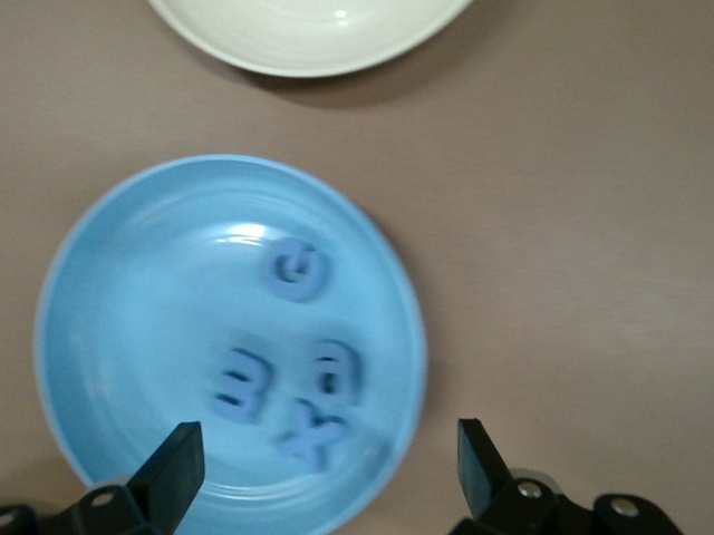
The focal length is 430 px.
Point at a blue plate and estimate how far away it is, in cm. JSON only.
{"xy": [224, 294], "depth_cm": 23.5}
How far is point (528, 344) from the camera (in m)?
0.217
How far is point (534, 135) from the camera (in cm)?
21.4
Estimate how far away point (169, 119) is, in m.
0.238
